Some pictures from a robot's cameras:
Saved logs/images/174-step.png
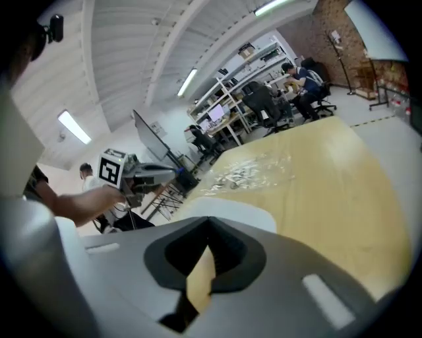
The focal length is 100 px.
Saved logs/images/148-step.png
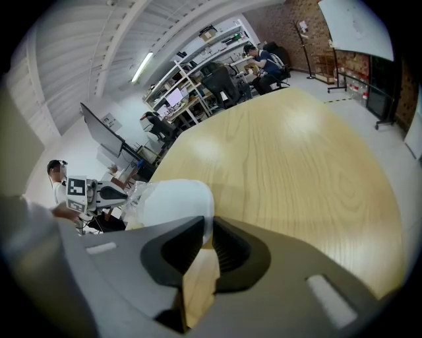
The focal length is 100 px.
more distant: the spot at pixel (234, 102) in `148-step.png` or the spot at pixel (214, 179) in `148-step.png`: the spot at pixel (234, 102) in `148-step.png`
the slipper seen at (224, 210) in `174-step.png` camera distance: 0.24 metres
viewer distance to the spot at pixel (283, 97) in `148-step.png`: 0.24 metres
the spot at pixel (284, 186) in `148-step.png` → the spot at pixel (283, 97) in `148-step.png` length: 0.31 metres
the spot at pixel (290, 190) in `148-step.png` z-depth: 0.11 metres
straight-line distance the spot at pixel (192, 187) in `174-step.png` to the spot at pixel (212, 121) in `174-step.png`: 2.26 metres
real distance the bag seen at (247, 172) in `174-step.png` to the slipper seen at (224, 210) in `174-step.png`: 0.16 metres
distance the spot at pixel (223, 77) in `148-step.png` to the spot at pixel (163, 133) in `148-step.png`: 1.68 metres
